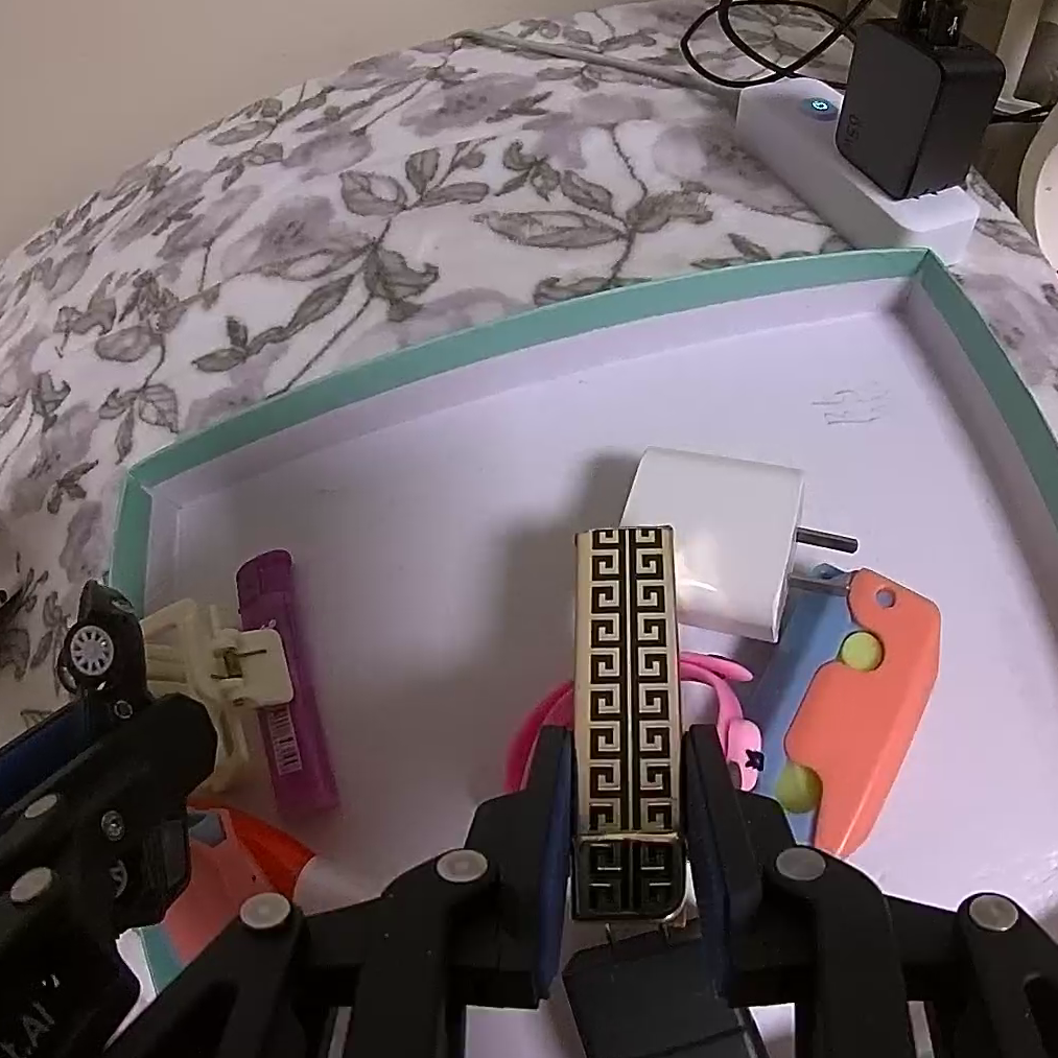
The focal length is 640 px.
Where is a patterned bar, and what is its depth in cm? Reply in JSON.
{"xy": [629, 667], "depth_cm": 12.0}
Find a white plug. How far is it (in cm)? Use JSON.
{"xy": [728, 532], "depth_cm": 14.9}
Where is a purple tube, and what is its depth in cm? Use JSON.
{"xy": [304, 755], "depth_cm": 15.8}
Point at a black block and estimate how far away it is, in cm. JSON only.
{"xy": [676, 1054], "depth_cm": 11.2}
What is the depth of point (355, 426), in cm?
19.6
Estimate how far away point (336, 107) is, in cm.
28.7
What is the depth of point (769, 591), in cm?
14.2
